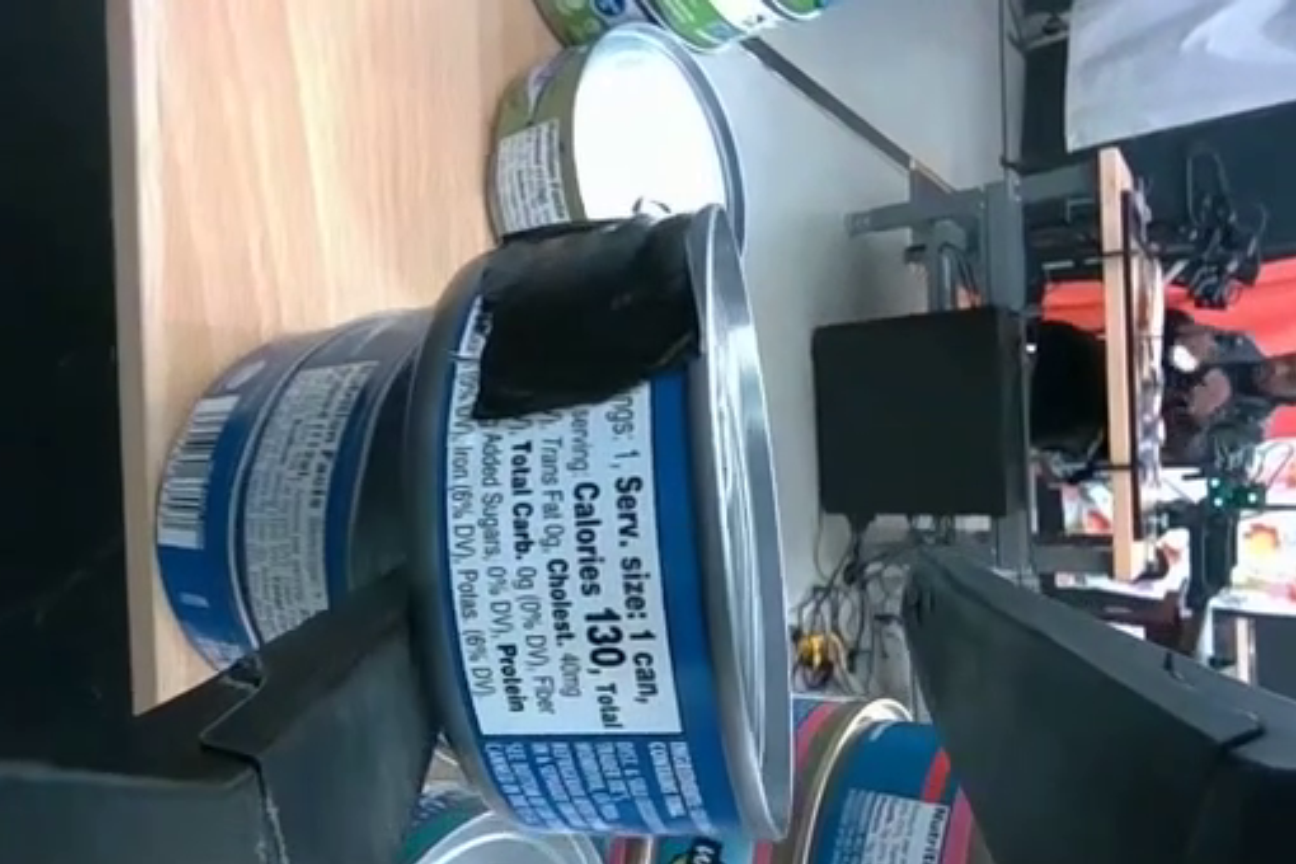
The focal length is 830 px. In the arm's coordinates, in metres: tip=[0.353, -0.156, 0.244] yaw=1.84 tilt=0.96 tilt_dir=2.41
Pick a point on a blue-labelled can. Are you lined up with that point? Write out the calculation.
Blue-labelled can: pixel (585, 550)
Spot straight below the gripper: (71, 557)
Offset right in the picture ≈ -0.026 m, ignoring height (the point only appears right of the landing spot because of the viewpoint)
Offset up in the picture ≈ 0.006 m
Picture right, in the arm's axes = (cos(yaw), sin(yaw)) = (cos(1.84), sin(1.84)) = (-0.266, 0.964)
Picture up, in the arm's axes = (-sin(yaw), cos(yaw)) = (-0.964, -0.266)
Move = offset right * picture right + offset up * picture up = -0.026 * (-0.266, 0.964) + 0.006 * (-0.964, -0.266) = (0.001, -0.027) m
Target = tip + move = (0.353, -0.156) + (0.001, -0.027) = (0.354, -0.183) m
Length of the move = sqrt(0.001^2 + (-0.027)^2) = 0.027 m
Lined up (within 0.02 m)? 0.027 >= 0.02, so no
